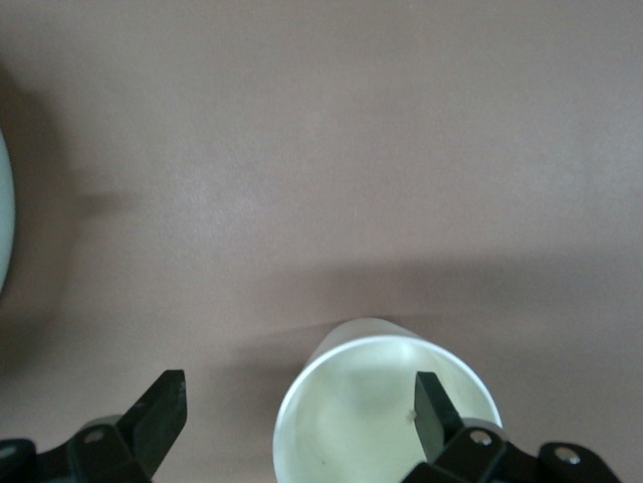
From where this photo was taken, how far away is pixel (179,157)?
approximately 21.3 centimeters

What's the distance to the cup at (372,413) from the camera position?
approximately 20.7 centimeters

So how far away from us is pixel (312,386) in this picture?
approximately 20.5 centimeters

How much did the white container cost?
The photo doesn't show its price, so I can't tell.

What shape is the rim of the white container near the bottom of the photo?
Its rim is round.

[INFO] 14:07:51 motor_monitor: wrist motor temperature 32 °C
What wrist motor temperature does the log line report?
The log line reports a wrist motor temperature of 32 °C.

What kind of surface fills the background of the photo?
A plain, smooth beige-grey surface

